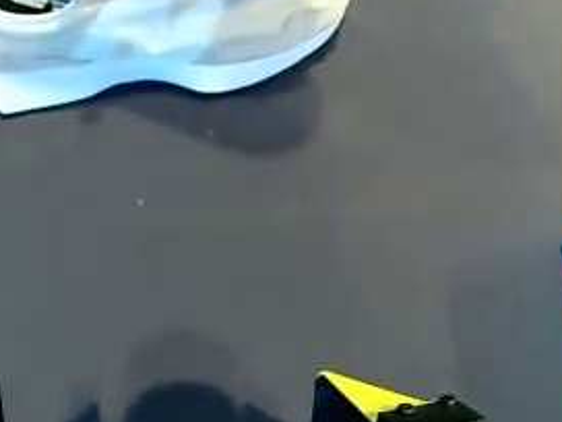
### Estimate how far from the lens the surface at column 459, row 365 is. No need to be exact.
28 centimetres

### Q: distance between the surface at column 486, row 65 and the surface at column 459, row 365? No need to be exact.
28 centimetres

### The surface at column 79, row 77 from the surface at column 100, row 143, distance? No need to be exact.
5 centimetres

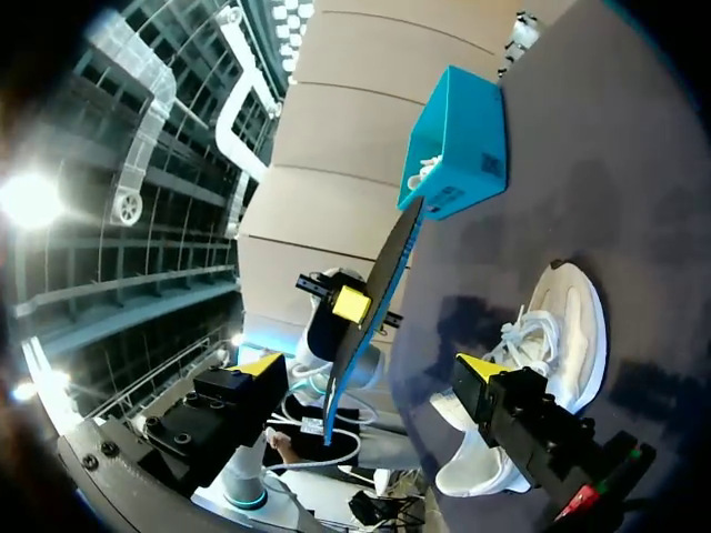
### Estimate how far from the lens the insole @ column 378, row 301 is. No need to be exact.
16 centimetres

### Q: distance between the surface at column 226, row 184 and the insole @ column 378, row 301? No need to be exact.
745 centimetres

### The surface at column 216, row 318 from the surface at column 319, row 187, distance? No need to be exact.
718 centimetres

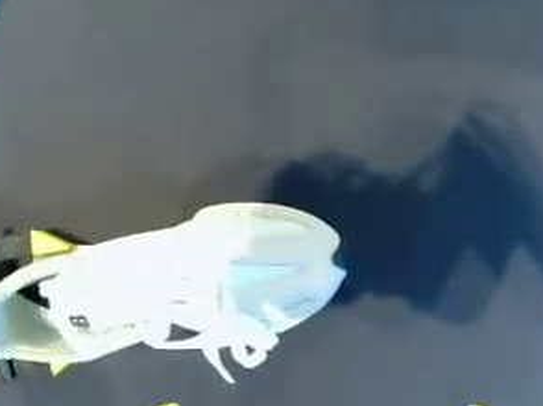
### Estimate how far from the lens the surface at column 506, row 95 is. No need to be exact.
32 centimetres

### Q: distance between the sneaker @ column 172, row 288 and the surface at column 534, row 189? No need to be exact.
34 centimetres

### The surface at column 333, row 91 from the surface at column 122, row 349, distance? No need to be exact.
30 centimetres

